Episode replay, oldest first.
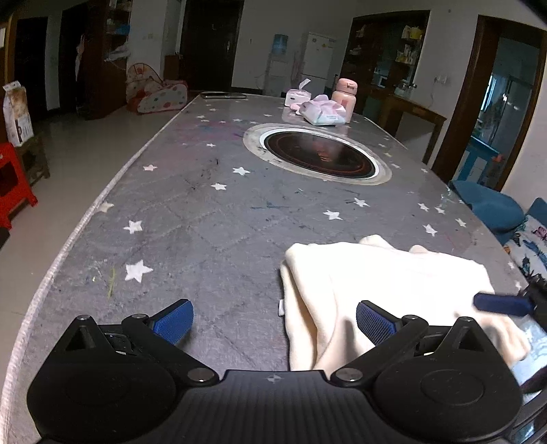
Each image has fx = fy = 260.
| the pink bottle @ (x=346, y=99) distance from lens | 70 cm |
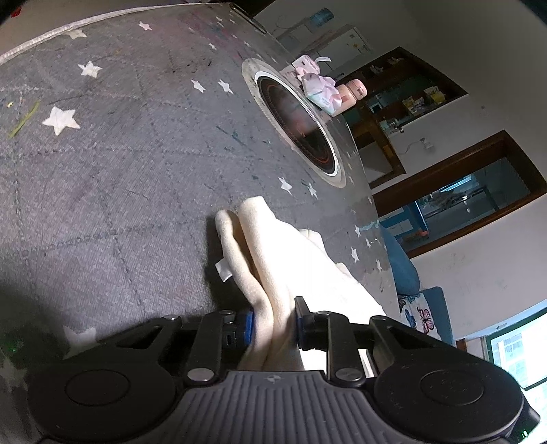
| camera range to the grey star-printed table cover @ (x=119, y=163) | 13 cm |
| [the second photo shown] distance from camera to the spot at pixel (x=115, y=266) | 11 cm |
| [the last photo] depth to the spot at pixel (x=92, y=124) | 12 cm |
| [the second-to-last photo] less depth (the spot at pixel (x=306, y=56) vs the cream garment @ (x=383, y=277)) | the cream garment @ (x=383, y=277) |
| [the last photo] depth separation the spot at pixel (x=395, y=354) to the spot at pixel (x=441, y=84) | 244 cm |
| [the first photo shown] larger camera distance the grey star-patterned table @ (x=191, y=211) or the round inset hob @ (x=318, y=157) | the round inset hob |
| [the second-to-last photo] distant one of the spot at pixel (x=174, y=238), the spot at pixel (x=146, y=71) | the spot at pixel (x=146, y=71) |
